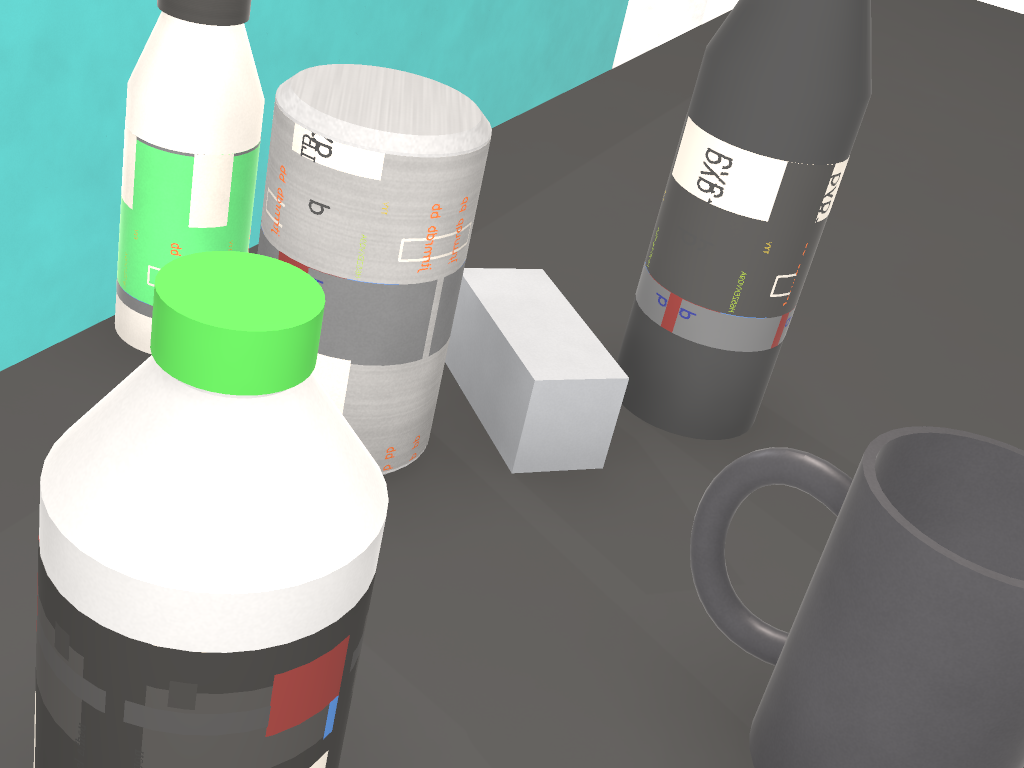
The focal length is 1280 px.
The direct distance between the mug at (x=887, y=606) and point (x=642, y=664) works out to 9.6 cm.
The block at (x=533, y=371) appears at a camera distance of 43.3 cm.
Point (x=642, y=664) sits 37.6 cm from the camera.
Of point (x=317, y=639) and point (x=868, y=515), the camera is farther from point (x=868, y=515).
